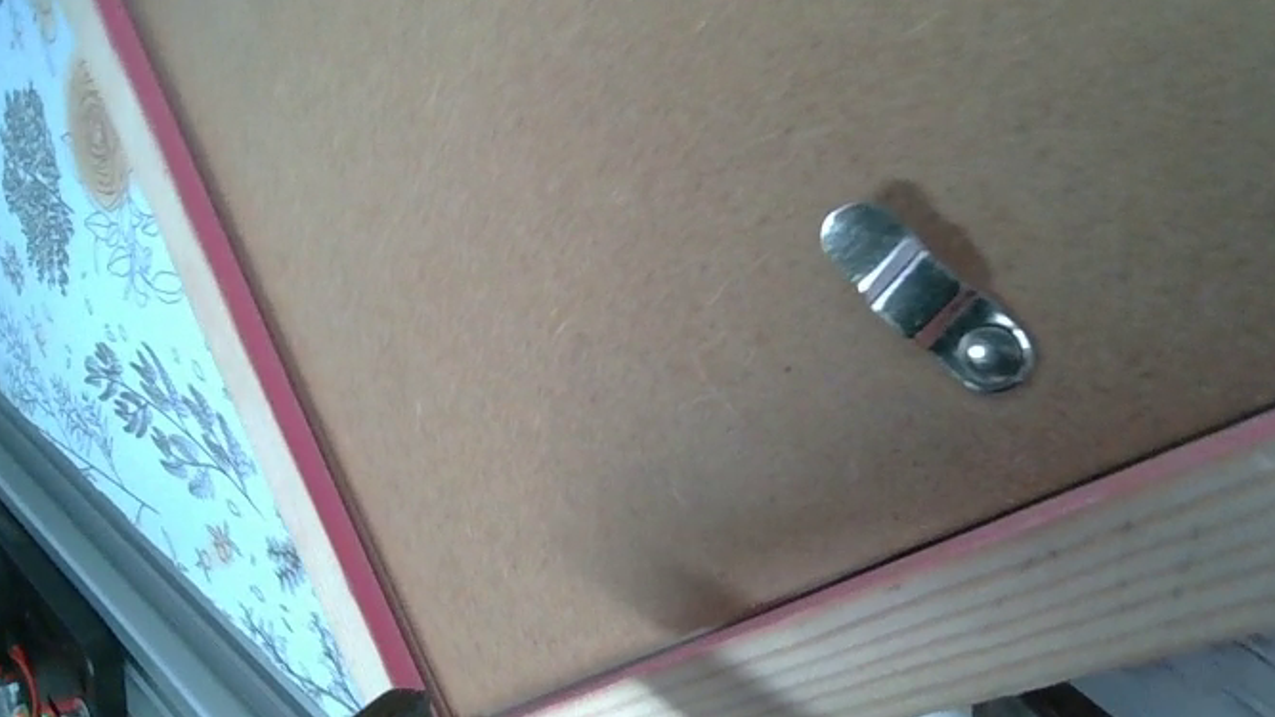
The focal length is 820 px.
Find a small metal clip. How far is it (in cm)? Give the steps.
Position in the image: (939, 310)
Edge pixels: (828, 217), (1021, 380)
Size in pixels = √((1021 − 828)² + (380 − 217)²) = 253 px
Actual size ≈ 2.6 cm
Distance from the camera = focal length × actual size ÷ size in pixels = 820 × 2.6 ÷ 253 = 8.4 cm
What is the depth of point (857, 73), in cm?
8.6
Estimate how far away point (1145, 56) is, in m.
0.070
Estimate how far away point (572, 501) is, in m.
0.124
